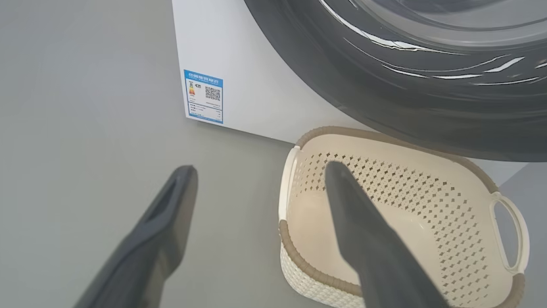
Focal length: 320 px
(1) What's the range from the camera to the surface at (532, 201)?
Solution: ~58.9 cm.
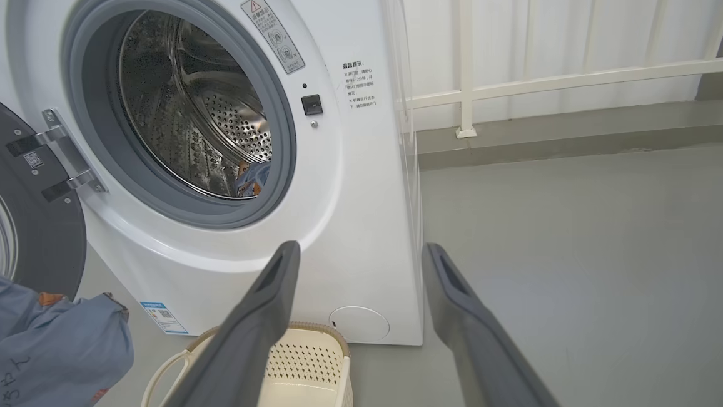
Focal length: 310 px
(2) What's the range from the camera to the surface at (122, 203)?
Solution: ~47.6 cm.
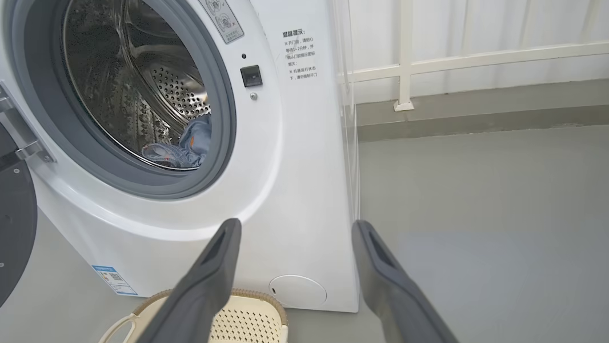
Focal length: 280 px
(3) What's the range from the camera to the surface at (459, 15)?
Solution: ~94.5 cm.
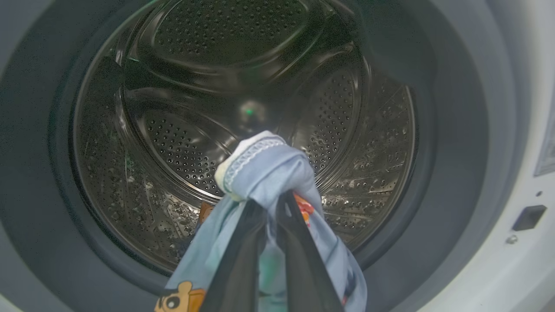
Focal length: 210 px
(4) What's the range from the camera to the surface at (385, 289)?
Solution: ~17.9 cm.
